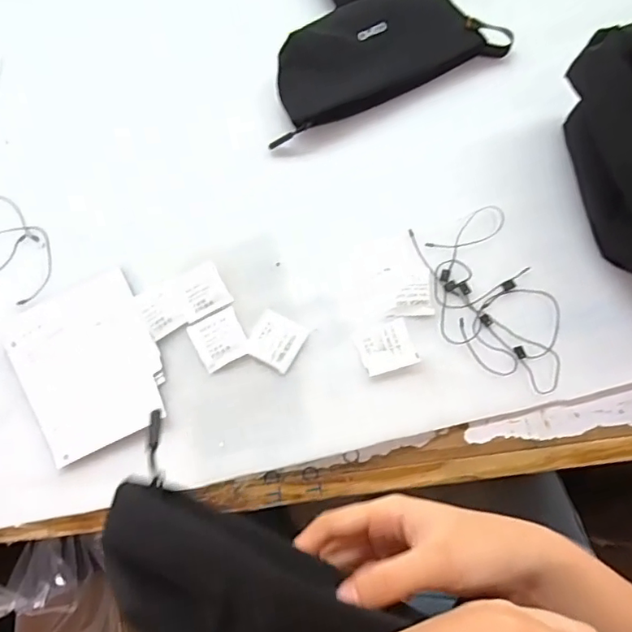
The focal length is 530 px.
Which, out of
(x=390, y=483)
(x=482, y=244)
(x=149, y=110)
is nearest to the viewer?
(x=390, y=483)

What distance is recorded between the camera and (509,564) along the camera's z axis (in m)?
0.27

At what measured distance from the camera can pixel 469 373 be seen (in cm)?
41.1

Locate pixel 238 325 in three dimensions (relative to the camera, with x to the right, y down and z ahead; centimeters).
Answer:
(-6.3, 0.8, 43.1)

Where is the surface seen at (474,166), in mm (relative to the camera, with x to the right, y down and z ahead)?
(140, -132, 465)

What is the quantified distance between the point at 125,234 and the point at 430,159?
0.912ft

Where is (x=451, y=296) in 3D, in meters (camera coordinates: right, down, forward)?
(0.112, -0.016, 0.435)

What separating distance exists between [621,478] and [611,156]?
0.95 metres

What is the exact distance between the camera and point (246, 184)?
1.550ft

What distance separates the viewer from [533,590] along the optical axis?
0.961 feet

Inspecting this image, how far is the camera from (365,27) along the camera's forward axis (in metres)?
0.47

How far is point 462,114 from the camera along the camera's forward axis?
1.597 feet

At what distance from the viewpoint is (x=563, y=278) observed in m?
0.43

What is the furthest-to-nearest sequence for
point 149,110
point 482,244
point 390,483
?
point 149,110 → point 482,244 → point 390,483

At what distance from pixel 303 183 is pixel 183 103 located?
5.90 inches

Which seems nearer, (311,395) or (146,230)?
(311,395)

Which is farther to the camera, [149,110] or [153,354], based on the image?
[149,110]

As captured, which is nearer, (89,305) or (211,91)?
(89,305)

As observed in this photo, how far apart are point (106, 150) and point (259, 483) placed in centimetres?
33.1

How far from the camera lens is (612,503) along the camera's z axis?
43.33 inches

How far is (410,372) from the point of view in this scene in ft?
1.34

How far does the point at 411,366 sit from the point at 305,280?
0.11 meters

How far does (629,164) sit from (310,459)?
0.32 m
